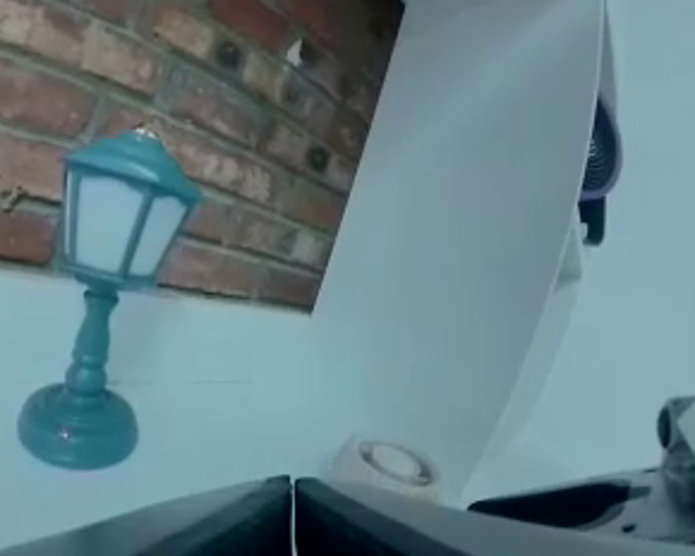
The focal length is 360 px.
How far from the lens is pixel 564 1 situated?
0.285 m

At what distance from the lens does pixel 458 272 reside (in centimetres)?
32.3

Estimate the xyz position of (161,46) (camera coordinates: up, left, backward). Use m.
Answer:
(0.229, 0.172, -0.290)

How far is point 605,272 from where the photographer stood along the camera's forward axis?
57.1 centimetres

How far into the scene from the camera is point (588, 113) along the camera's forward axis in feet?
0.887

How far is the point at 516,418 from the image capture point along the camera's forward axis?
50.5 cm

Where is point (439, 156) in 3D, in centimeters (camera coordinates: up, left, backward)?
(11.9, -9.2, -35.0)

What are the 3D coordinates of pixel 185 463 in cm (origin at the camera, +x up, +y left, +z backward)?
(-12.4, 10.4, -20.7)

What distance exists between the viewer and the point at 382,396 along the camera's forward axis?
1.139 feet

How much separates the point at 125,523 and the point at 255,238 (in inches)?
15.78

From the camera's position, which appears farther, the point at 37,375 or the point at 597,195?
the point at 597,195

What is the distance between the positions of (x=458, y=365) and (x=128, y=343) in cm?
28.0

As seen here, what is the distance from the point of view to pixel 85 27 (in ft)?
0.757

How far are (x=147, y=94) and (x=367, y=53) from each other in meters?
0.345

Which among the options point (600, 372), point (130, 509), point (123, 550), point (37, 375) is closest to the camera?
point (123, 550)

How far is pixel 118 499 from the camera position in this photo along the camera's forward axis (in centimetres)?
15.2

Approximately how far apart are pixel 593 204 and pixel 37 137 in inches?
23.09

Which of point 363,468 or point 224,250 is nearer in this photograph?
point 363,468

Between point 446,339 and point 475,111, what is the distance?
21.7 cm

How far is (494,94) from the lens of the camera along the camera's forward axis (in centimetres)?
32.3

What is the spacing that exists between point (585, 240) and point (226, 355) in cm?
42.6

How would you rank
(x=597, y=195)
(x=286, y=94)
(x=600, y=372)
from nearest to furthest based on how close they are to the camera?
(x=597, y=195) → (x=286, y=94) → (x=600, y=372)

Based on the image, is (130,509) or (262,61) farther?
(262,61)
